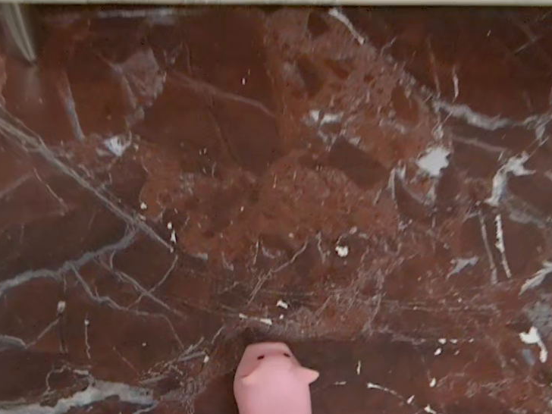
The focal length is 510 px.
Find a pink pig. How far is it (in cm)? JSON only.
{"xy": [269, 388], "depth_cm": 20.6}
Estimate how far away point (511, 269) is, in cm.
27.3
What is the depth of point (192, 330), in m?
0.234
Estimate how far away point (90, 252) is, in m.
0.236
